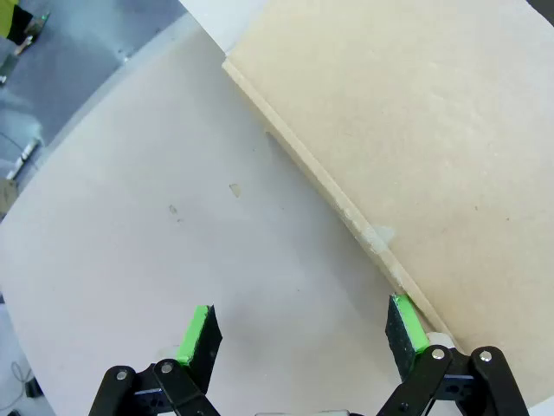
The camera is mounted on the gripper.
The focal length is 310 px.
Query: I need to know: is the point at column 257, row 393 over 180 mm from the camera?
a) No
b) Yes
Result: b) Yes
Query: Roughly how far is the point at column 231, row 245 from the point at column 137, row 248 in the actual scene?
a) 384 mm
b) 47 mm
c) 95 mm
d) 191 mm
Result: c) 95 mm
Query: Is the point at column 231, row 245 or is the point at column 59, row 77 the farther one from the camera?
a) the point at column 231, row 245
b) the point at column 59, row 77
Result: b) the point at column 59, row 77
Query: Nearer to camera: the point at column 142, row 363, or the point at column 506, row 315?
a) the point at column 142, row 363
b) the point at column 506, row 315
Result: b) the point at column 506, row 315
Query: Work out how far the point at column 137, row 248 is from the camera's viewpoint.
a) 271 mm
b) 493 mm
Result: a) 271 mm
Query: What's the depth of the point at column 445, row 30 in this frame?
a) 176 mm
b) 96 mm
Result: b) 96 mm
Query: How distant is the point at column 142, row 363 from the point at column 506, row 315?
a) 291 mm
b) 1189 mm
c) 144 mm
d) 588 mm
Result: a) 291 mm
